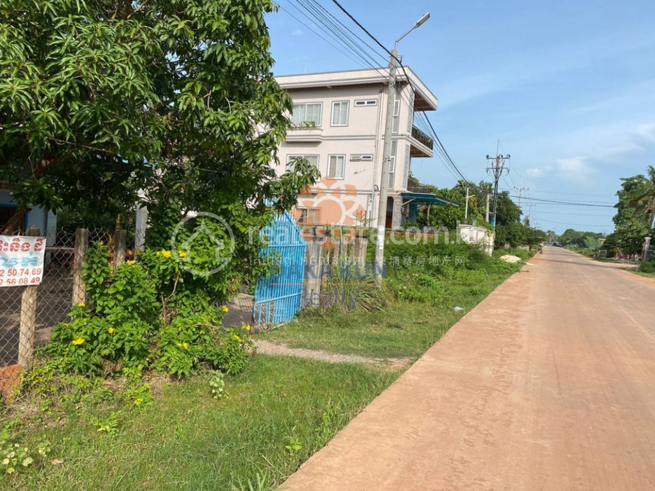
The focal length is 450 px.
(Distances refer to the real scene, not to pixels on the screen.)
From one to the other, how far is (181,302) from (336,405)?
1.93 meters

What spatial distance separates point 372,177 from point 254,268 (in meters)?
21.0

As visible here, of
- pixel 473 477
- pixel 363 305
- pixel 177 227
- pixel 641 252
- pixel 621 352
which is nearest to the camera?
pixel 473 477

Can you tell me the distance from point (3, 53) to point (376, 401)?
13.6 ft

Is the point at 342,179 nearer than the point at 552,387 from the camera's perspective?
No

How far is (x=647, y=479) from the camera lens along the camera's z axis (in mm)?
3219

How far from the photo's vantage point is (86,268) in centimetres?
396

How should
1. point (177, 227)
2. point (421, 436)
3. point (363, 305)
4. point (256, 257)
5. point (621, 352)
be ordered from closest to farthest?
1. point (421, 436)
2. point (177, 227)
3. point (256, 257)
4. point (621, 352)
5. point (363, 305)

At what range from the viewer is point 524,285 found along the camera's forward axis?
17.2m

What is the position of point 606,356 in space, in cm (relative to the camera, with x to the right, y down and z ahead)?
(432, 171, 689)

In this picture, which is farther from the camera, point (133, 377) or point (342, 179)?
point (342, 179)

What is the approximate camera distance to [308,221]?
83.3 feet

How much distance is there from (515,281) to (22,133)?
18.6 metres

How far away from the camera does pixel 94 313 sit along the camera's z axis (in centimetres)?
411

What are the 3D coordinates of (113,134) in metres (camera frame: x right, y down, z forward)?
(-1.76, -0.91, 3.68)

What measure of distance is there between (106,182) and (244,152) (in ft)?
5.27

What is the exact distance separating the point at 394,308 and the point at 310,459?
22.9ft

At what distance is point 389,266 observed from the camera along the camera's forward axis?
14.9 meters

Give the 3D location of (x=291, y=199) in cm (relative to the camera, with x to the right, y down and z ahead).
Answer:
(-44, -56, 539)

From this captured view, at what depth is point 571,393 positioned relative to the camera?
505 cm

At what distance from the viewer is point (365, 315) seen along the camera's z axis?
890cm

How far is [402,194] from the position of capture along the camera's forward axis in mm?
25671

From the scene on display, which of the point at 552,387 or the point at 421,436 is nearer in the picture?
the point at 421,436
